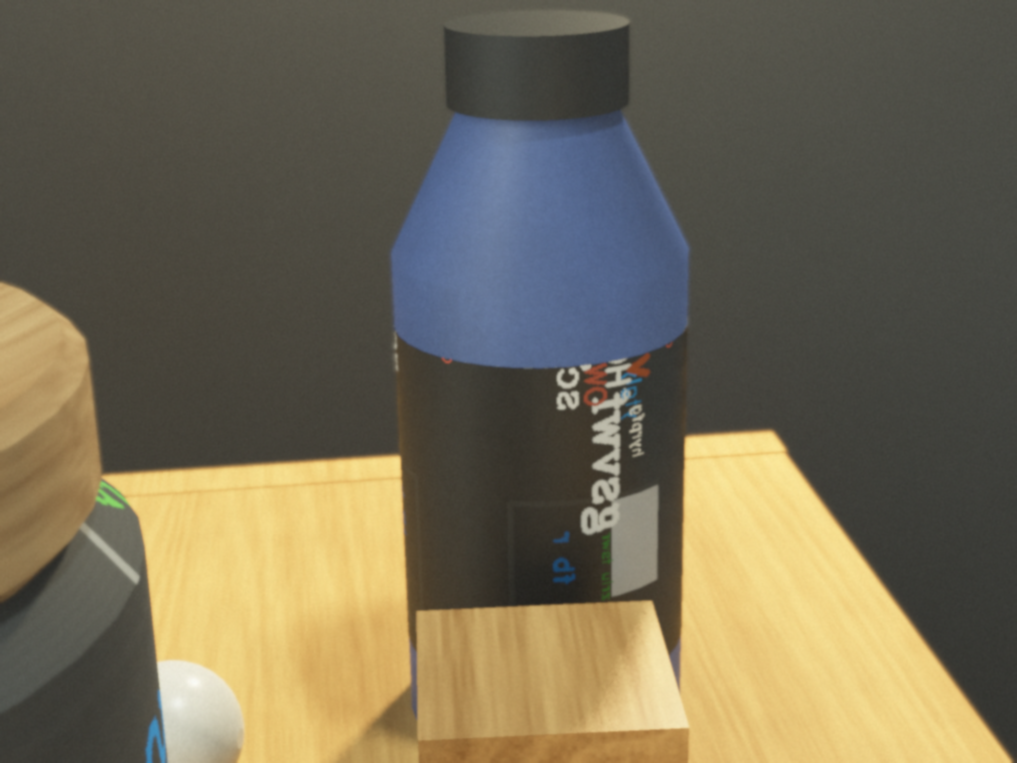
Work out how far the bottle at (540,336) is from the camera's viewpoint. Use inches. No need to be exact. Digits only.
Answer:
10
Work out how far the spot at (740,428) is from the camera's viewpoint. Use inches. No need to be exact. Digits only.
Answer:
30
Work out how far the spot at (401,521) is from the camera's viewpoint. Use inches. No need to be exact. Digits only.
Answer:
15
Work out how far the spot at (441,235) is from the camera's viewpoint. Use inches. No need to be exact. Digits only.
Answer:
10
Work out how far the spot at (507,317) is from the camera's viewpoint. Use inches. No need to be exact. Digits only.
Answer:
10
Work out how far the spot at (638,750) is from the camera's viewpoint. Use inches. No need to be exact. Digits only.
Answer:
9
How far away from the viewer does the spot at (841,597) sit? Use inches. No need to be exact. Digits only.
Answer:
13
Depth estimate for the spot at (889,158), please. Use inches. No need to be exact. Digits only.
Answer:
29
